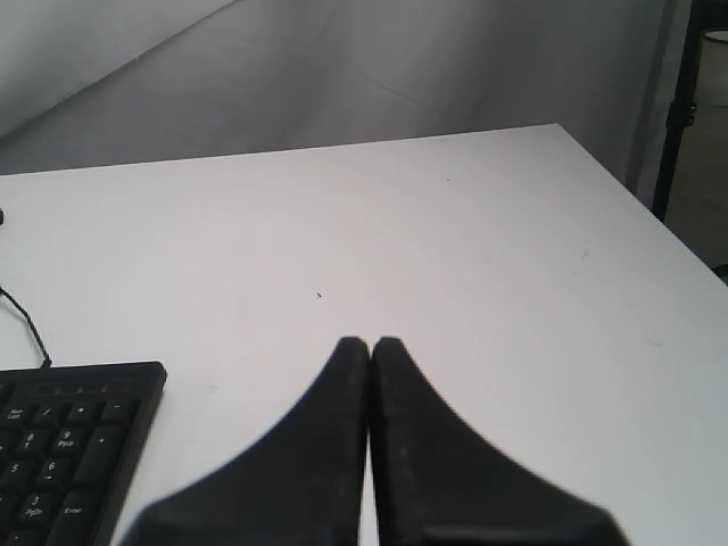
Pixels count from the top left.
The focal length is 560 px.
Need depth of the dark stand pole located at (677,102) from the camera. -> 874 millimetres.
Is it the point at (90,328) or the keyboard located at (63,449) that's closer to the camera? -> The keyboard located at (63,449).
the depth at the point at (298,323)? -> 407 millimetres.
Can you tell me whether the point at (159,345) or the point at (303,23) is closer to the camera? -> The point at (159,345).
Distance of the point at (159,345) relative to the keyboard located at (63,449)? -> 110 millimetres.
